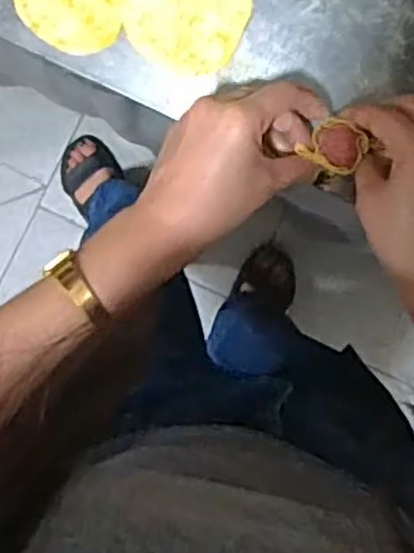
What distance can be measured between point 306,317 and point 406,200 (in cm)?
93.1

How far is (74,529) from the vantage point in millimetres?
219

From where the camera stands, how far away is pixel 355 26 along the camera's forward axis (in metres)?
0.47

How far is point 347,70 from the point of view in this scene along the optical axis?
1.537 ft

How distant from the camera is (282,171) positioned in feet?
1.40

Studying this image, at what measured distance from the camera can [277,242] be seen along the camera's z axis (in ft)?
4.29

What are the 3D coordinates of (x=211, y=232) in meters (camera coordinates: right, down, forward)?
(0.003, -0.026, 0.409)

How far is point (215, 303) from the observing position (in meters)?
1.28

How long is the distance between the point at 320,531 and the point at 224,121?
226 millimetres

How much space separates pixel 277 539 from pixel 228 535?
0.01 m

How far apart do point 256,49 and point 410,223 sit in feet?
0.51

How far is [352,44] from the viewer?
467 millimetres

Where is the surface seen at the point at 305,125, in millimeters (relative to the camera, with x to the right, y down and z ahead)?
(61, -93, 445)

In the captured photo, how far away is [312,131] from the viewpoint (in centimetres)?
44.2

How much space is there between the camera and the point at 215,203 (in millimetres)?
404

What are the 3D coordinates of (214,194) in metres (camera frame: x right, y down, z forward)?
(0.004, -0.046, 0.404)
